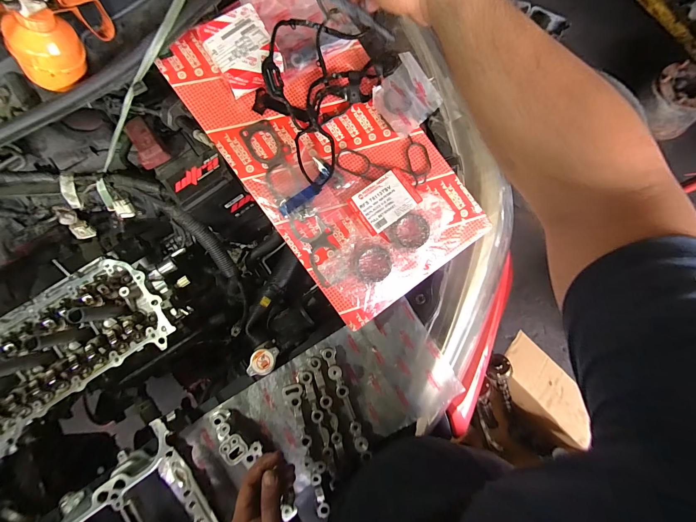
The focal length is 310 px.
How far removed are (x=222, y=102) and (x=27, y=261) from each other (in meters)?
1.048

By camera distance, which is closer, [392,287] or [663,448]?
[663,448]

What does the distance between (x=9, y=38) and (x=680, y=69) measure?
243.5 centimetres

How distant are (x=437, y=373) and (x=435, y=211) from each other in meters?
0.260

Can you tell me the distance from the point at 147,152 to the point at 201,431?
45.3 centimetres

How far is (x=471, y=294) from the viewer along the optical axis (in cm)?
52.9

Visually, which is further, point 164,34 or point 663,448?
point 164,34

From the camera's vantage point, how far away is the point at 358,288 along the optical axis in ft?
1.586

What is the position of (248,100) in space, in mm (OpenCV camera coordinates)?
(-157, -252, 488)

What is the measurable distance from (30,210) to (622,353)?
77.1cm

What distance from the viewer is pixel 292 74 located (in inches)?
19.17

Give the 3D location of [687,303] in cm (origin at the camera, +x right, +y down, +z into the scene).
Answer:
(19.6, 2.4, 18.0)

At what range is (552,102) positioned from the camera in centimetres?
23.0

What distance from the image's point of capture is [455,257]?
20.17 inches

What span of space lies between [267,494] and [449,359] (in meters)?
0.317

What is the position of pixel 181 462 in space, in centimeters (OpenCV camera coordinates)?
(-24.6, 29.7, 45.9)

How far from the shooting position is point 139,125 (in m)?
0.480

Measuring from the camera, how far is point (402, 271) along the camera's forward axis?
0.492 meters

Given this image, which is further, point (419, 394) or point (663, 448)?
point (419, 394)

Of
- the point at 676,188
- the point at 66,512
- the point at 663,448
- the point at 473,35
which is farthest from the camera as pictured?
the point at 66,512

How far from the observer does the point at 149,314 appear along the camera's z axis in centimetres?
65.5

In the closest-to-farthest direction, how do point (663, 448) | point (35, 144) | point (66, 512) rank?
point (663, 448) < point (66, 512) < point (35, 144)

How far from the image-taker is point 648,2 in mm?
1739
